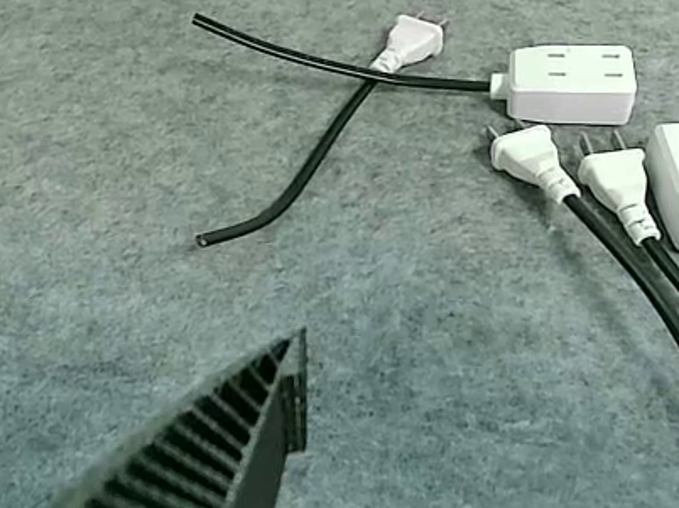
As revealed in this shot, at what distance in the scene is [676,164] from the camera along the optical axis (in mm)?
274

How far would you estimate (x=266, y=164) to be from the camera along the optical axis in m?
0.30

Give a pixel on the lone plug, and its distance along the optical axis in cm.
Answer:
(412, 39), 33.6 cm

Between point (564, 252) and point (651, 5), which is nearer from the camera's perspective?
point (564, 252)

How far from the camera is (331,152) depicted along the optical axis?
0.31 meters

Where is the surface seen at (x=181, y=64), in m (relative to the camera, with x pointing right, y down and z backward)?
(-0.071, -0.085, -0.344)

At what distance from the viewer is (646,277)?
0.25m

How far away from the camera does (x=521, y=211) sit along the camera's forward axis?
0.29 metres

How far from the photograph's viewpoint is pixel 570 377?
24.7 centimetres

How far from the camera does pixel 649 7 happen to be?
37.3 cm

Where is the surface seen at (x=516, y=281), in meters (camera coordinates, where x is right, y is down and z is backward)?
(0.063, 0.010, -0.271)

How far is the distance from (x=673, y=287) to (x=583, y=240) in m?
0.04

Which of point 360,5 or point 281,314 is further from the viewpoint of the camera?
point 360,5

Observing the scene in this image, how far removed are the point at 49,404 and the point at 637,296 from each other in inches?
7.83

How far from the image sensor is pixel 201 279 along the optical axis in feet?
0.88

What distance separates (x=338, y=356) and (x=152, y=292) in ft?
0.23

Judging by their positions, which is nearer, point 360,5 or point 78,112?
point 78,112

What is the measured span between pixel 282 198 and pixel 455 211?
0.216ft
